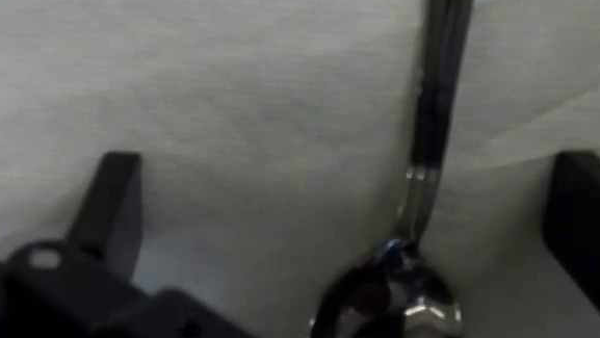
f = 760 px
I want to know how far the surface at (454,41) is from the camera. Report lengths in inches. Approximately 5.7 in.
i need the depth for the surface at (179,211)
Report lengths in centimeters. Around 15.6 cm.
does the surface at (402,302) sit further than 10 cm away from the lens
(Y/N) Y
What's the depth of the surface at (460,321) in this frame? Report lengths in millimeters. The depth is 171 mm.
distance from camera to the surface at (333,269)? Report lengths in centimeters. It's 16.9 cm away.
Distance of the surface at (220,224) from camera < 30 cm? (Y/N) Y
